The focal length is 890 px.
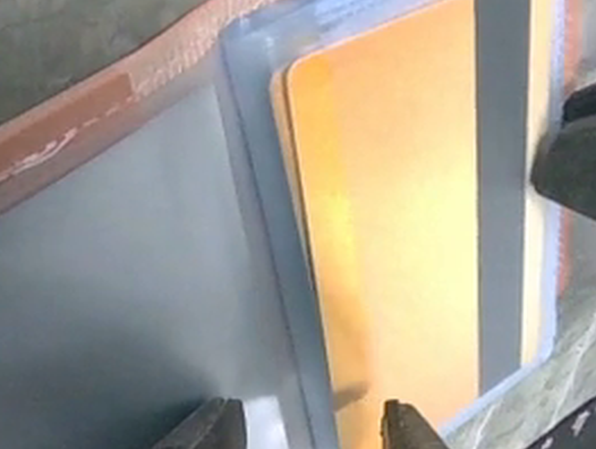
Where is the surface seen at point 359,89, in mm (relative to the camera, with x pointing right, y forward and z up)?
(9, 131, 19)

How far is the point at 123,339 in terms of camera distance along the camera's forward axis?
12.7cm

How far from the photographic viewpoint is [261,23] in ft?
0.407

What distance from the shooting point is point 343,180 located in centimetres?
13.6

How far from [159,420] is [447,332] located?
0.059 m

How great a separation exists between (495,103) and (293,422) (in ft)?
0.217

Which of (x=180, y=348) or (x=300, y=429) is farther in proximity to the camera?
(x=300, y=429)

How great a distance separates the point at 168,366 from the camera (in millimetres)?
134

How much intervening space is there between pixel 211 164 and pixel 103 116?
18mm

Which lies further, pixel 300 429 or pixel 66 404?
pixel 300 429

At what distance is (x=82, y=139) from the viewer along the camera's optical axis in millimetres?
115

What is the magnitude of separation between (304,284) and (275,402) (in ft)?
0.081

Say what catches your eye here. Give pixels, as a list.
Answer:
- clear sleeve (273, 214)

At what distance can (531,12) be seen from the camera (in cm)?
14.8

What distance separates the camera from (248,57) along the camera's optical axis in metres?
0.124

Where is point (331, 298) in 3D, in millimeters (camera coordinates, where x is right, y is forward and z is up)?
(6, 145, -12)

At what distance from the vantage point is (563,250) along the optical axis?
228mm

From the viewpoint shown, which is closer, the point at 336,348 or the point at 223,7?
the point at 223,7
